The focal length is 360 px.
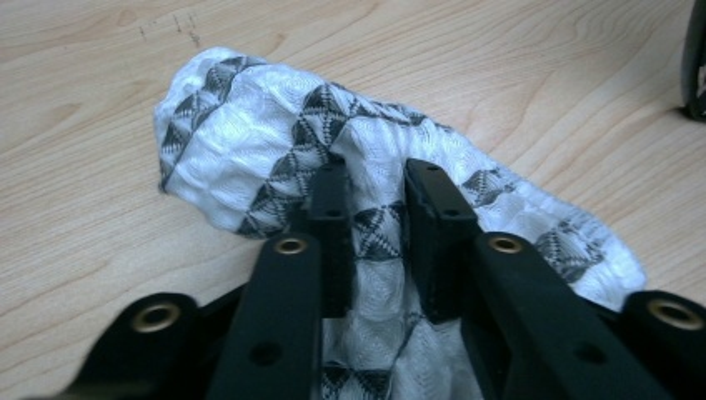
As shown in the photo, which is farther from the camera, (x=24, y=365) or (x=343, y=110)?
(x=24, y=365)

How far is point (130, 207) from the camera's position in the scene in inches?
6.36

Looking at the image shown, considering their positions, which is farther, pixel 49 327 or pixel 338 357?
pixel 49 327

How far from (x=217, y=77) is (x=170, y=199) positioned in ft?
0.243

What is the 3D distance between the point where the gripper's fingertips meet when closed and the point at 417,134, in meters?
0.022

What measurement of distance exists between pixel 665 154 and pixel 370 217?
6.89 inches

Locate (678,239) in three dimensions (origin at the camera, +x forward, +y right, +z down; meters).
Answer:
(0.159, 0.144, 0.017)

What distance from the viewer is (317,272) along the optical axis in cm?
6.5

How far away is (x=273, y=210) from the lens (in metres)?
0.106

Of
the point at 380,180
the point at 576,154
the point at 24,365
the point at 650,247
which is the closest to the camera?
the point at 380,180

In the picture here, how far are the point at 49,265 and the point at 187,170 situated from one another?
96 mm

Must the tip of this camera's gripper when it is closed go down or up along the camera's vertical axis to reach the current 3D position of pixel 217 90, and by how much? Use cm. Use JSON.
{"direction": "up", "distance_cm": 2.9}

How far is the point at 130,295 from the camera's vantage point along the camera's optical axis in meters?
0.144

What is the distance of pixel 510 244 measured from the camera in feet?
0.249

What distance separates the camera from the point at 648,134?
0.606ft

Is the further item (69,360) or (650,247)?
(650,247)

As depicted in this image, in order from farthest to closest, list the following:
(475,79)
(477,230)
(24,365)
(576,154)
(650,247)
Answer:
(475,79) > (576,154) > (650,247) > (24,365) > (477,230)

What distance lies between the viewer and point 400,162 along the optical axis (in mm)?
105

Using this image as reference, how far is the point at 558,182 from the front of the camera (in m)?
0.171

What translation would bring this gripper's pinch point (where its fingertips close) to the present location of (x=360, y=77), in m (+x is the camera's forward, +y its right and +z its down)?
(0.092, 0.000, -0.063)

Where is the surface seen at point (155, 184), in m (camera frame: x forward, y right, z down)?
(0.167, -0.091, -0.008)

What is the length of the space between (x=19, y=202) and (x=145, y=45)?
0.106 metres

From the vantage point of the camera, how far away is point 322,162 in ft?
0.347

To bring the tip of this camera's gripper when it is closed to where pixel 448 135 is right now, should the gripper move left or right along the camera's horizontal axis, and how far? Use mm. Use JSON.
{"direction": "right", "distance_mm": 26}

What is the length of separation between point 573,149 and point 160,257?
7.86 inches

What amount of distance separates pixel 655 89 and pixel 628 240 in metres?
0.101

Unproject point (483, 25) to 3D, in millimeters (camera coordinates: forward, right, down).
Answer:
(220, 80, -107)
